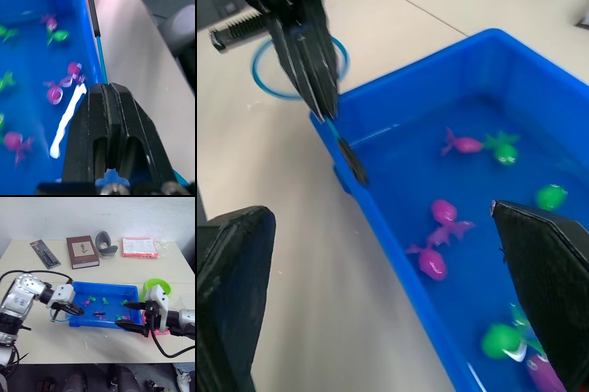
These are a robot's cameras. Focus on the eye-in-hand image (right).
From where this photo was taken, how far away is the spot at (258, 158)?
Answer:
Roughly 14.6 in
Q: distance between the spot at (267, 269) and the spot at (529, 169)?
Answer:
Roughly 10.0 in
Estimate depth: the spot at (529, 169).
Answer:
Roughly 11.2 in
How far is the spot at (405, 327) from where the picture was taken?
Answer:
Roughly 9.2 in
